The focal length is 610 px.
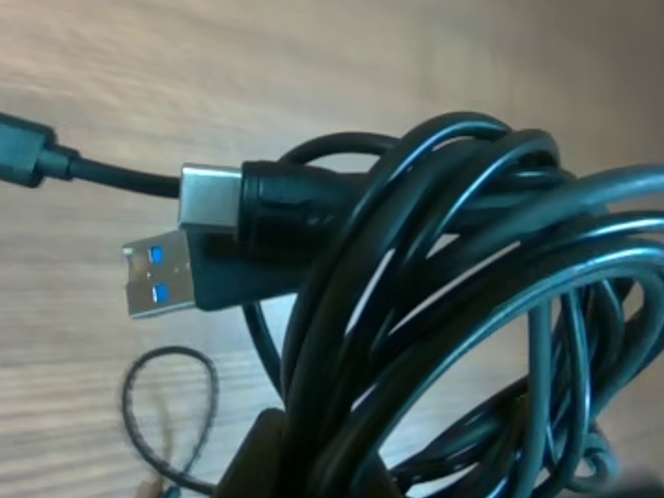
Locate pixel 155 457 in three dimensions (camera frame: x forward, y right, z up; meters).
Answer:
(0.309, -0.090, -0.106)

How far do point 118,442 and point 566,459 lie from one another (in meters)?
0.233

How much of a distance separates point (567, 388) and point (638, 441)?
0.606 metres

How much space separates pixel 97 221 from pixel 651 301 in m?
0.249

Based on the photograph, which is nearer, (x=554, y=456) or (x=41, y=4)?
(x=554, y=456)

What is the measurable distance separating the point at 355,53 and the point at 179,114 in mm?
136

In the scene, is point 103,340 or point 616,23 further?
point 616,23

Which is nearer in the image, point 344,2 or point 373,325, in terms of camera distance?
point 373,325

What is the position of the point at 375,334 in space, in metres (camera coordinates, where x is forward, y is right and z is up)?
(0.085, 0.006, -0.012)

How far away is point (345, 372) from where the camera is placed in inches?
3.32

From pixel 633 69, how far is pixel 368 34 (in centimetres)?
37.8

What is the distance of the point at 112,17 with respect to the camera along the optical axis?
0.965 ft

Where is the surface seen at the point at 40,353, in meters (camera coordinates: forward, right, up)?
(0.274, -0.134, -0.048)

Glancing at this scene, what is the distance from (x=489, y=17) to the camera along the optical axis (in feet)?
1.589

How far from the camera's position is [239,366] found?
0.340m

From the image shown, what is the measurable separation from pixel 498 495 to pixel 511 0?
1.542ft

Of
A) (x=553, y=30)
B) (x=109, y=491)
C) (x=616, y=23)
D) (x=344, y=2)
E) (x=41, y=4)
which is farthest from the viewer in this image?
(x=616, y=23)

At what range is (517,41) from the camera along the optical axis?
0.508 metres

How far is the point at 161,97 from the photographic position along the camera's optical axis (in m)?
0.310

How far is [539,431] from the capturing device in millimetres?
121

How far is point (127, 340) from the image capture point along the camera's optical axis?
0.984ft

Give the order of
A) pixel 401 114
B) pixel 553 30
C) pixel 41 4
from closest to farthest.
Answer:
pixel 41 4
pixel 401 114
pixel 553 30

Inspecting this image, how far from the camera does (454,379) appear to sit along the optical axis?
45.4cm
